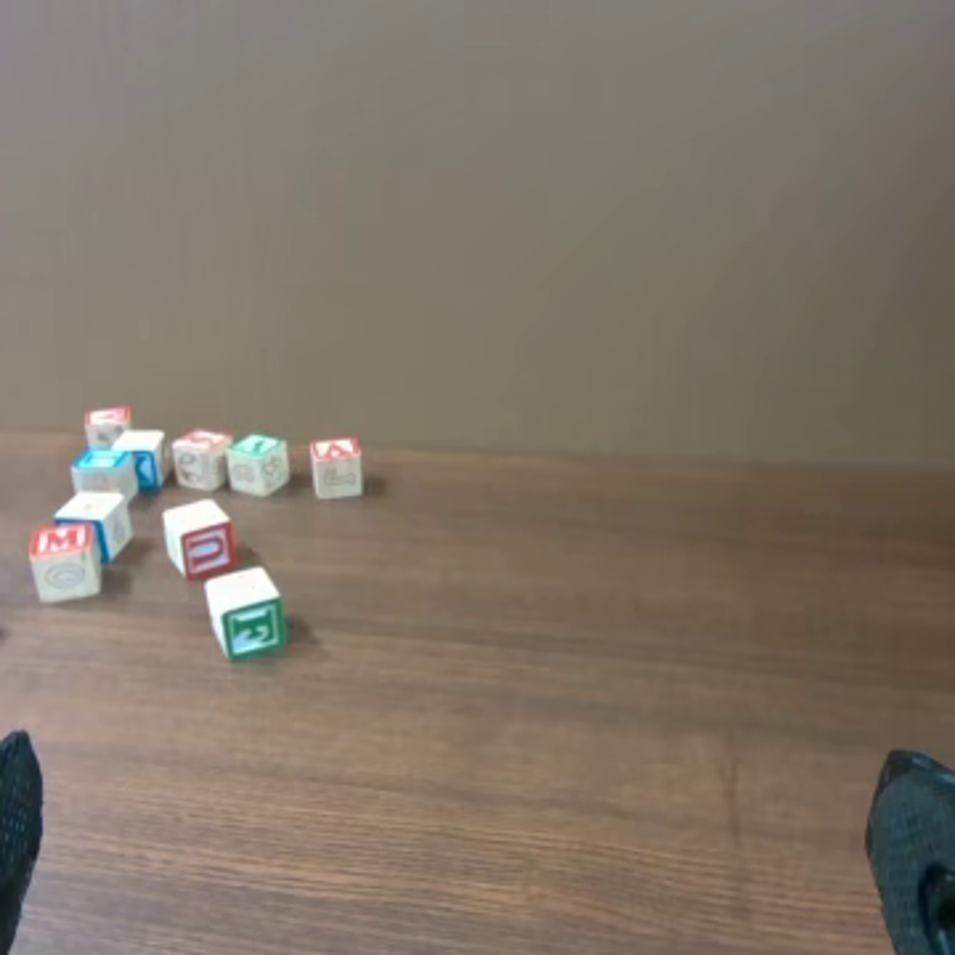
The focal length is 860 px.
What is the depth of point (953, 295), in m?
0.55
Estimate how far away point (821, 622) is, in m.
0.44
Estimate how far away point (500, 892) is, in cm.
29.7
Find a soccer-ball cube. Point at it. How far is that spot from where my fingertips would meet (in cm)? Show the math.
Where the fingertips would meet: pixel (453, 791), depth ≈ 9.5 cm
Soccer-ball cube: pixel (59, 547), depth ≈ 45.6 cm
Ahead = object depth - fingertip depth = 45.6 - 9.5 = 36.1 cm
Right of the fingertips ≈ -21.0 cm
Down from the fingertips ≈ 0.4 cm
Straight-line distance = sqrt(ahead^2 + right^2 + down^2) = sqrt(36.1^2 + (-21.0)^2 + 0.4^2) = 41.8 cm
